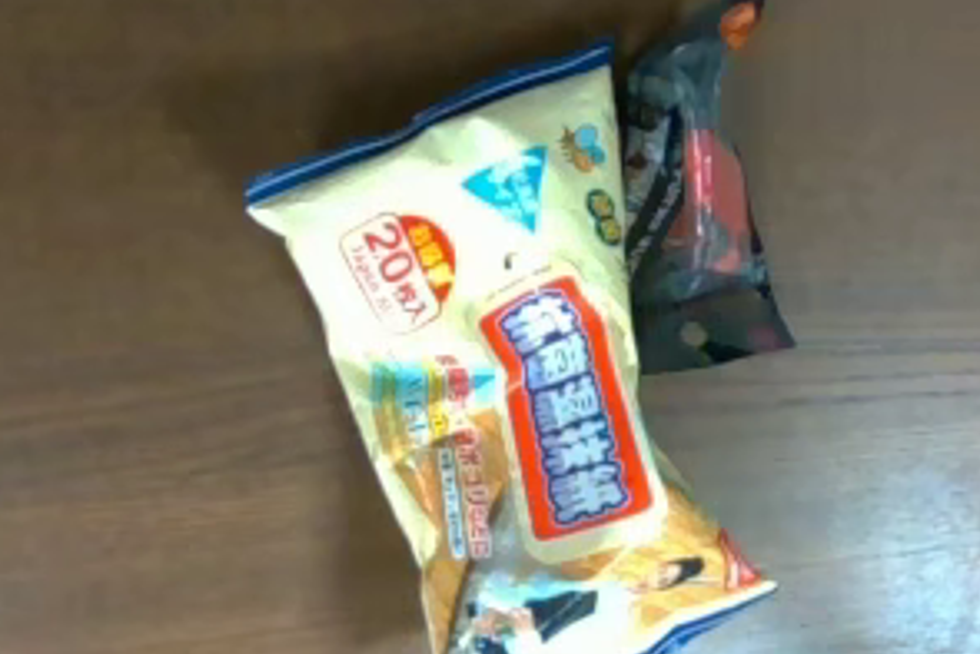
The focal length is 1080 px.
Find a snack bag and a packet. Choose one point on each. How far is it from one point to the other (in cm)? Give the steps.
Snack bag: at (453, 224), depth: about 35.8 cm
Packet: at (695, 257), depth: about 37.9 cm
Difference across the image: about 8.4 cm
Depth difference = 37.9 - 35.8 = 2.1 cm
Total distance = sqrt(difference across the image^2 + depth difference^2) = sqrt(8.4^2 + 2.1^2) = 8.7 cm
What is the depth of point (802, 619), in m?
0.449
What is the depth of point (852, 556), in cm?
45.1
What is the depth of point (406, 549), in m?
0.400
